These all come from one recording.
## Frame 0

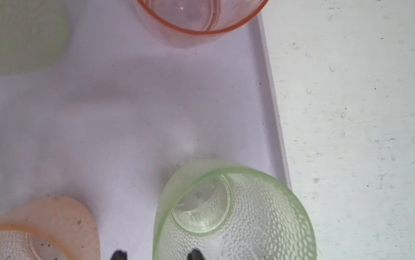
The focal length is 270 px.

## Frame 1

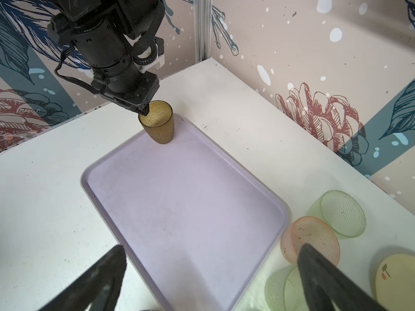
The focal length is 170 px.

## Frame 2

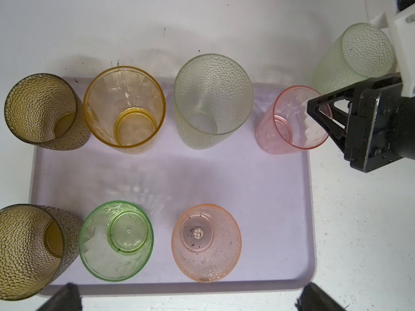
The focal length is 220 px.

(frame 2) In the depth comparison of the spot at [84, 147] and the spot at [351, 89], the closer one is the spot at [351, 89].
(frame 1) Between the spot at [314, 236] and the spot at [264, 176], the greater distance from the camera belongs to the spot at [264, 176].
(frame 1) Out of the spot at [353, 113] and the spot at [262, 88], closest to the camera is the spot at [353, 113].
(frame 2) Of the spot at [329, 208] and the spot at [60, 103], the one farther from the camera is the spot at [329, 208].
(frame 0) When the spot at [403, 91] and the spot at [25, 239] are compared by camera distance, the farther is the spot at [403, 91].
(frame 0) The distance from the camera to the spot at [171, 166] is 19.8 centimeters.
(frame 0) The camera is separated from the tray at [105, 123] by 18.4 centimeters.
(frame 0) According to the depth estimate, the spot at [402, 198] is 24.5 centimeters from the camera.
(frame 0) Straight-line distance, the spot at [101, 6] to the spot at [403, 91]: 23.4 centimeters.
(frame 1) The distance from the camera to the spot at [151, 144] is 43.8 centimeters.
